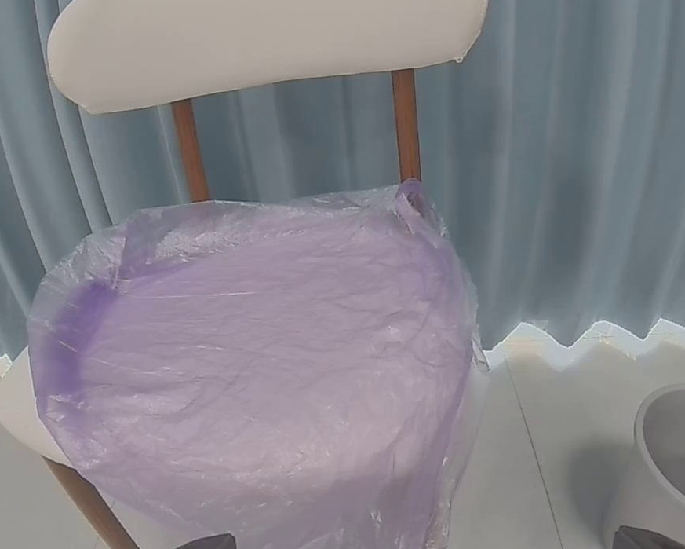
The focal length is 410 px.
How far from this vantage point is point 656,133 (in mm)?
637

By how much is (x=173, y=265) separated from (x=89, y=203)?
1.785ft

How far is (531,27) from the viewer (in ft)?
1.82

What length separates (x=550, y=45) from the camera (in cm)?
59.6

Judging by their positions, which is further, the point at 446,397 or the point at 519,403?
the point at 519,403

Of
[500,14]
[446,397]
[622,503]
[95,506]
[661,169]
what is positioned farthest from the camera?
[661,169]

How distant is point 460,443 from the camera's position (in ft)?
0.65

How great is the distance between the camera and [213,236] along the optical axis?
1.337 ft

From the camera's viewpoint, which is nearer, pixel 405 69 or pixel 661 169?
pixel 405 69

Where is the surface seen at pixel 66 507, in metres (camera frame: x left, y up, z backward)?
(0.540, -0.407, -0.624)

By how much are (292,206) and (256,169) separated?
30.0cm

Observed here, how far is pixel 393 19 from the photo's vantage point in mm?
356

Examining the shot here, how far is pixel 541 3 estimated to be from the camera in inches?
21.66

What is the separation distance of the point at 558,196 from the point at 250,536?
76.9 centimetres

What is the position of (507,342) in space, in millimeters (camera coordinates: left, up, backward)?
(-381, -153, -882)

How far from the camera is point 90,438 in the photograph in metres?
0.21

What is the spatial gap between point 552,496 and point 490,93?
2.169 ft

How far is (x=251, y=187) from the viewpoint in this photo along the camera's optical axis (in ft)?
2.38

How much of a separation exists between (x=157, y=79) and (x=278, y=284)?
0.959 feet

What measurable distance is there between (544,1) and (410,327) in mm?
624

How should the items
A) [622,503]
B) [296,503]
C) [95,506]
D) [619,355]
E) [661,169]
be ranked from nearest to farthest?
[296,503]
[95,506]
[622,503]
[661,169]
[619,355]

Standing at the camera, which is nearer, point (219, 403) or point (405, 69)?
point (219, 403)

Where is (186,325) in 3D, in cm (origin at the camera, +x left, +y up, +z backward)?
(11.9, -3.6, -30.3)
